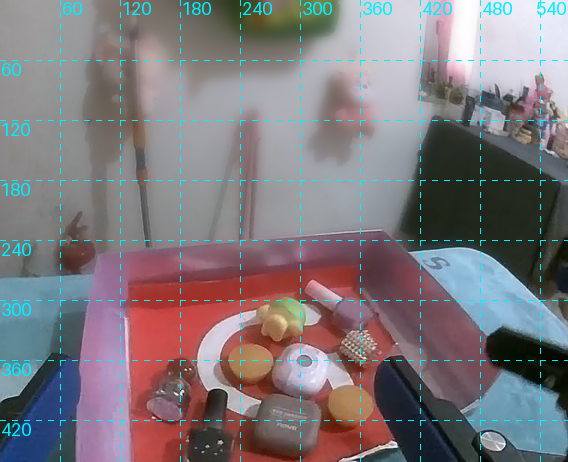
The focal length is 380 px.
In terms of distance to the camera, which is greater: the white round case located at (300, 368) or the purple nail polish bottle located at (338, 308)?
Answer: The purple nail polish bottle
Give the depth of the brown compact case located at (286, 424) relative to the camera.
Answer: 25.2 centimeters
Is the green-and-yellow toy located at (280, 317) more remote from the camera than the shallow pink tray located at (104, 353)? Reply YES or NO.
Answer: YES
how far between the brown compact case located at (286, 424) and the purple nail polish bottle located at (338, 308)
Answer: 14.8 centimeters
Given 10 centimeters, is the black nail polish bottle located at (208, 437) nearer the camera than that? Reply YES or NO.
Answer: NO
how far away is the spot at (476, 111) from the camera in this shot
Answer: 143.4 centimeters
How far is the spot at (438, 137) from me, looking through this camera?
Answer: 146.3 centimeters
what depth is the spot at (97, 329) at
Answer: 27.4 centimeters
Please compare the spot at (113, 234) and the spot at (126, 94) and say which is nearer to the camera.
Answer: The spot at (126, 94)
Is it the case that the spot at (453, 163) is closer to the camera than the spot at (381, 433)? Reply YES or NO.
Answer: NO
